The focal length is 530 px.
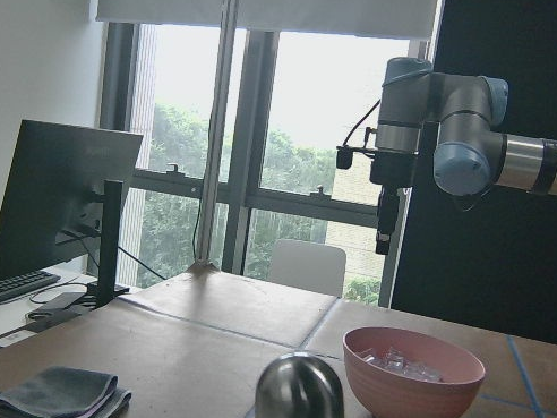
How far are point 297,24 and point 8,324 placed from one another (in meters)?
1.888

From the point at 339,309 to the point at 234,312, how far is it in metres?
0.268

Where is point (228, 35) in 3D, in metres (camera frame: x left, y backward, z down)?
(0.129, -1.342, -0.445)

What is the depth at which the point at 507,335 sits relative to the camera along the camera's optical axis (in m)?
1.237

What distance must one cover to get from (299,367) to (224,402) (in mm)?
626

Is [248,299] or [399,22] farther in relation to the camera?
[399,22]

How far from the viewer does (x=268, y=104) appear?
2.850 meters

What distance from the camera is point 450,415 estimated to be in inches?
26.91

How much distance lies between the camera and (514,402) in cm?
87.8

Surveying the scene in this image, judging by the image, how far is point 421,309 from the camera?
2192 mm

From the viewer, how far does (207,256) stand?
1431 millimetres

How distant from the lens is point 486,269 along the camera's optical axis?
2.108 metres

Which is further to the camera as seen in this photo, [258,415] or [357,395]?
[357,395]

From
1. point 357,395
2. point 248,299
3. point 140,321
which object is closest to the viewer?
point 357,395

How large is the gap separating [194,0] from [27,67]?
0.869 m

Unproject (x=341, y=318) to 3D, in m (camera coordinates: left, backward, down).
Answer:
(-0.140, -1.182, 0.246)

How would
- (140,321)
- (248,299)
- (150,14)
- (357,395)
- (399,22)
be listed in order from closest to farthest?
1. (357,395)
2. (140,321)
3. (248,299)
4. (399,22)
5. (150,14)

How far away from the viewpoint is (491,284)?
6.920 ft

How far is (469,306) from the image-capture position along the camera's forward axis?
214.0 centimetres

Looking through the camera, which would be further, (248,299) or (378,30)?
(378,30)

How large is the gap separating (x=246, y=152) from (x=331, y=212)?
1.847 ft

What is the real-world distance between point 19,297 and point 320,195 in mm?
1780

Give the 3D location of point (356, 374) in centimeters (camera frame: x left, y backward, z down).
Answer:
(-10.5, -71.7, 22.4)
